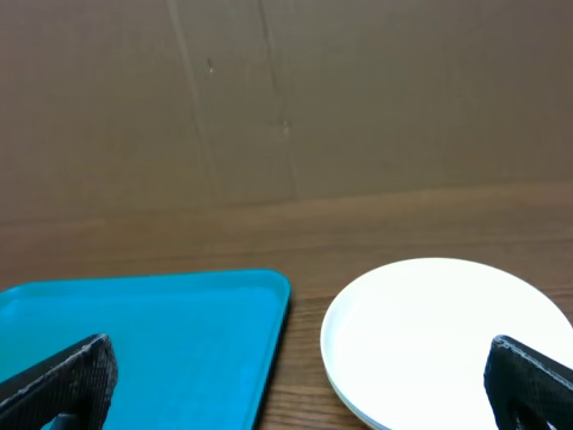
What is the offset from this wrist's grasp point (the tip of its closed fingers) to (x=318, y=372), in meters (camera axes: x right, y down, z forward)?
(0.024, 0.097, 0.229)

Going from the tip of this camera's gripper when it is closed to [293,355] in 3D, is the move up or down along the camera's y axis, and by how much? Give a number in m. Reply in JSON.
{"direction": "down", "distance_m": 0.091}

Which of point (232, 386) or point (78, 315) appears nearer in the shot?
point (232, 386)

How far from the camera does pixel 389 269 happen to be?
14.53 inches

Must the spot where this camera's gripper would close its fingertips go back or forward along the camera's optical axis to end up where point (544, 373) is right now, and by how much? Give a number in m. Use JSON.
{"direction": "back", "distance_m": 0.023}

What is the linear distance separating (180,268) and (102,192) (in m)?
0.328

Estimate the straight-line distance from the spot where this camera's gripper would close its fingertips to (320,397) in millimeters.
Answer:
234

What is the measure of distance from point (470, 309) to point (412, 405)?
112mm

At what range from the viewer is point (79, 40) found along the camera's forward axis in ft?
2.042

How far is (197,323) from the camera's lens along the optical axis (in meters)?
0.410

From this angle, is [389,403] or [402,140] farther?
[402,140]

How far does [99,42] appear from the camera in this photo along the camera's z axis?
616mm

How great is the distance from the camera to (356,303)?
354mm

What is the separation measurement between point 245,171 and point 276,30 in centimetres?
22.5

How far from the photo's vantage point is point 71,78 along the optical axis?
2.154 feet

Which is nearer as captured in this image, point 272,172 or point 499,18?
point 499,18

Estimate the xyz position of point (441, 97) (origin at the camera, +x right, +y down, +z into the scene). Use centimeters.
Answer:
(21.6, -16.4, 53.1)

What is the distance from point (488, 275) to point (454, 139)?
275mm

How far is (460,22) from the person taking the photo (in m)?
0.485

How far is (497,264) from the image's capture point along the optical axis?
0.400 metres

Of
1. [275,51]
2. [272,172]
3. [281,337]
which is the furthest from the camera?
[272,172]

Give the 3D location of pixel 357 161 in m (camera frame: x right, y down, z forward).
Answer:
(0.112, -0.083, 0.603)

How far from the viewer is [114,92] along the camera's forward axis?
650mm

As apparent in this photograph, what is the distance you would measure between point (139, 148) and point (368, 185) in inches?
15.83

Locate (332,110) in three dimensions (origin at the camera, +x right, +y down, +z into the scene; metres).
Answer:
(0.069, -0.156, 0.577)

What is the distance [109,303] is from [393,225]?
0.375 m

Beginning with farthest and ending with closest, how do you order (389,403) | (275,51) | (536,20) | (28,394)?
(275,51) → (536,20) → (389,403) → (28,394)
